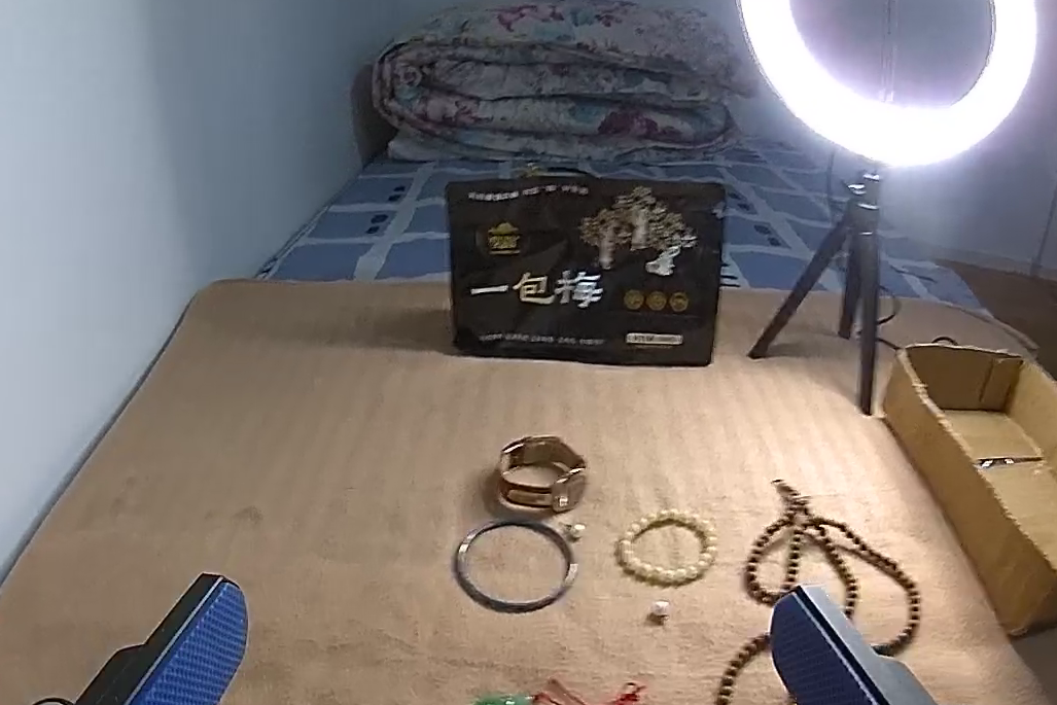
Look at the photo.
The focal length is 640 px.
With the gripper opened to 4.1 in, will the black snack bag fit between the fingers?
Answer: no
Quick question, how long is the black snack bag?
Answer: 9.1 in
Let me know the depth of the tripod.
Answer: 18.5 in
